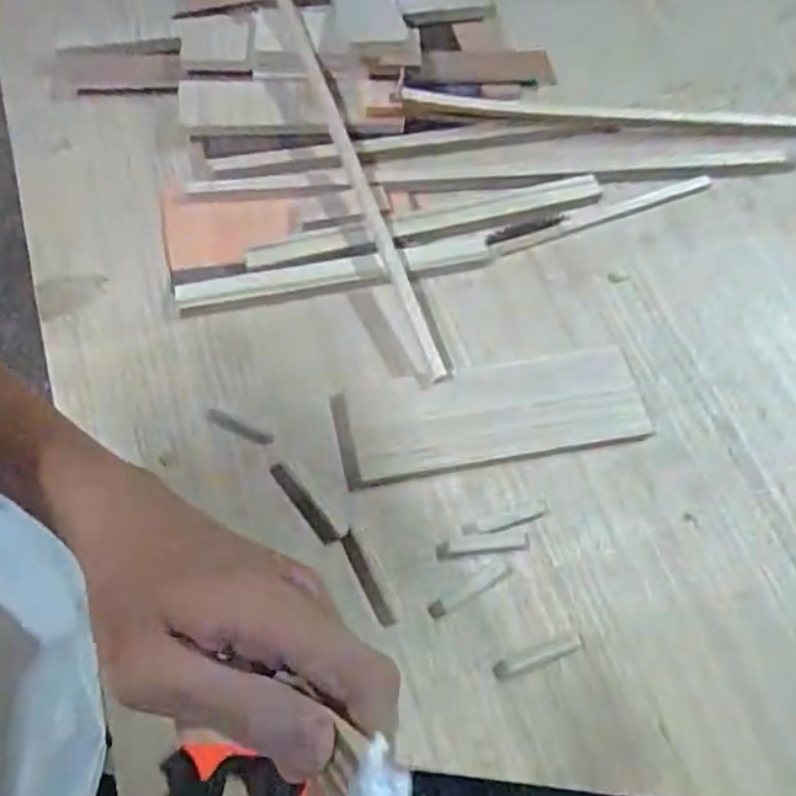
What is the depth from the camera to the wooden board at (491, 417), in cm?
69.3
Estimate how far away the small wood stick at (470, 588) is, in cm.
62.6
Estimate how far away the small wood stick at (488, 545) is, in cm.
64.5
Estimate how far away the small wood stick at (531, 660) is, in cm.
60.4
